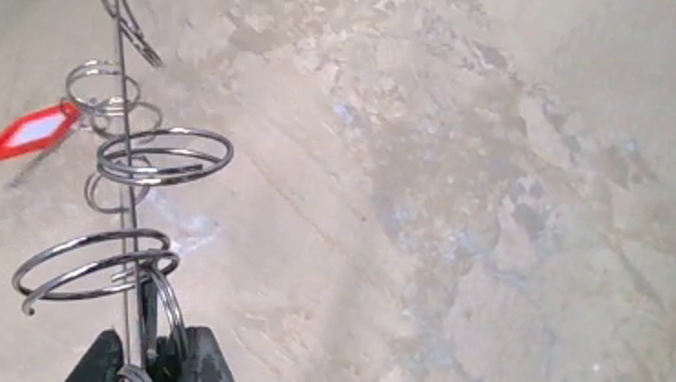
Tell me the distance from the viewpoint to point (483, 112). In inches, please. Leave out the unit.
17.8
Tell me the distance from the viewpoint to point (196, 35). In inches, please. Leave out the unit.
18.8
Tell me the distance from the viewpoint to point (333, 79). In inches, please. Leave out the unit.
18.2
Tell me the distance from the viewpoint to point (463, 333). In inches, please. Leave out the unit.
14.6
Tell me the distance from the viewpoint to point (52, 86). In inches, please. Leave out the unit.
17.5
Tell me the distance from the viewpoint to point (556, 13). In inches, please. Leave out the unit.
19.9
